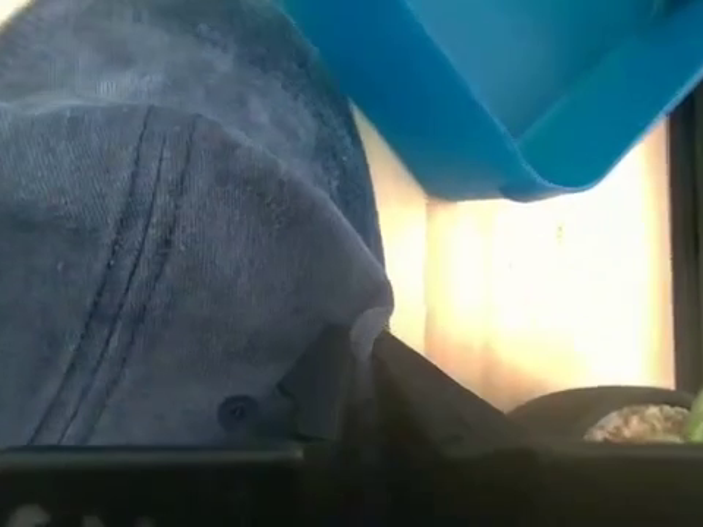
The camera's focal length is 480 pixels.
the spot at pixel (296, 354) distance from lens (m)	0.11
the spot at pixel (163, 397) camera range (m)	0.11
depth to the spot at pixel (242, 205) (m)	0.11
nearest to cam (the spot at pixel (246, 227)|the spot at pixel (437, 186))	spot at pixel (246, 227)
